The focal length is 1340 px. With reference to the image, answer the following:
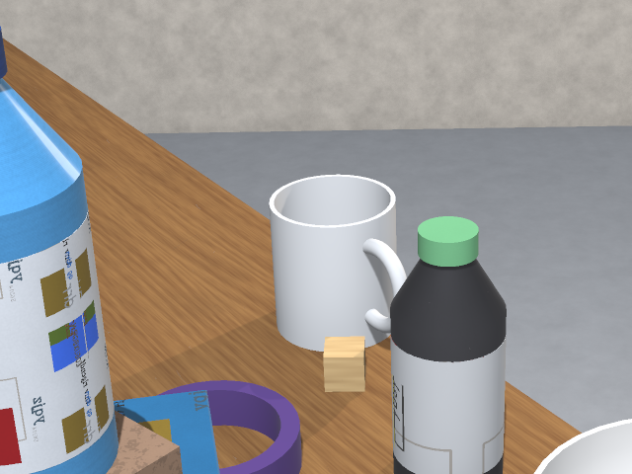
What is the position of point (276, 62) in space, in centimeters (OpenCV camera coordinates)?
(-10.6, -47.3, 362.8)

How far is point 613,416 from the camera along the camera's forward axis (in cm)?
240.6

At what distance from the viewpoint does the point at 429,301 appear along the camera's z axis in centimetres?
65.6

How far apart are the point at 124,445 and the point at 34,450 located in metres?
0.05

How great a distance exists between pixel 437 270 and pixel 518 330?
2.07 meters

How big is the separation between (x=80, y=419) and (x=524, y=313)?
7.810 ft

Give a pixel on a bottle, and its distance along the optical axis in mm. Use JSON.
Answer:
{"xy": [447, 357], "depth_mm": 658}

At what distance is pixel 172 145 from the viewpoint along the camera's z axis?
3.66m

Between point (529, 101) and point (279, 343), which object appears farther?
point (529, 101)

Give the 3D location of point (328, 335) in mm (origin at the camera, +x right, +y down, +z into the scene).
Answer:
(8, 61, 833)

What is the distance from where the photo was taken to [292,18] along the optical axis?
11.713 feet

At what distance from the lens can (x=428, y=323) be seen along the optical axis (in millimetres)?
655

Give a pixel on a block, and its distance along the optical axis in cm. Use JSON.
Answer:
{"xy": [345, 364], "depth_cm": 78.8}

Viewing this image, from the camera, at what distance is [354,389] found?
79.6 cm

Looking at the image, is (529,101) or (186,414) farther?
(529,101)

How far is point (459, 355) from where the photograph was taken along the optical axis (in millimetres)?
657

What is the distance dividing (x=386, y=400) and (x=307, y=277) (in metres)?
0.09

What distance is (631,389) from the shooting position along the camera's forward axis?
8.140ft

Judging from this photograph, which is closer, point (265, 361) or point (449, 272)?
point (449, 272)
